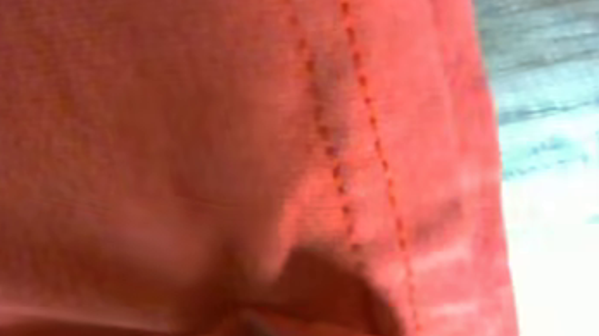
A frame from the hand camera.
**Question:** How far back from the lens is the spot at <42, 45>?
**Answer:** That's 7.5 centimeters.

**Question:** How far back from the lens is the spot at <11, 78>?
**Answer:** That's 7.7 centimeters.

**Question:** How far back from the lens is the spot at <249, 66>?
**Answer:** That's 7.8 centimeters.

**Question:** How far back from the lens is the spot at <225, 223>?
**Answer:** That's 8.8 centimeters.

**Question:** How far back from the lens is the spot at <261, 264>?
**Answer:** That's 9.1 centimeters.

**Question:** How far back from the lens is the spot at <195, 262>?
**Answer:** That's 9.1 centimeters.

